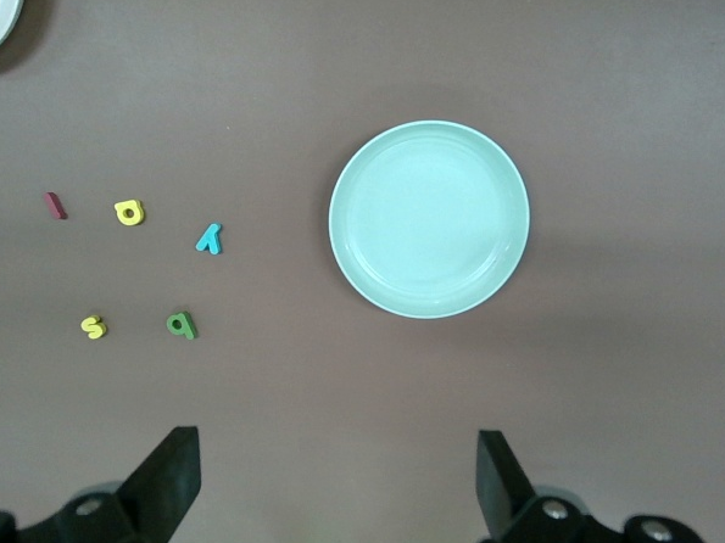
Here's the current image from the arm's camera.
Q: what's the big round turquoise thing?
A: a plate
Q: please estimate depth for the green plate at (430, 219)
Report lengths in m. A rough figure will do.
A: 0.48 metres
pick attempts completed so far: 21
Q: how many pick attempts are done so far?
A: 21 attempts
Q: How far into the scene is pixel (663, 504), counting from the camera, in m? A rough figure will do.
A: 0.58 metres
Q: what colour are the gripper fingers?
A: black
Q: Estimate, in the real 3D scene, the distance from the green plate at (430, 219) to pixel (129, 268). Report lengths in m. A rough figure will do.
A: 0.33 metres
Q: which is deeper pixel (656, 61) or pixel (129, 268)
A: pixel (129, 268)
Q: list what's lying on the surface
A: plate, small colourful letters, edge of a pale round item
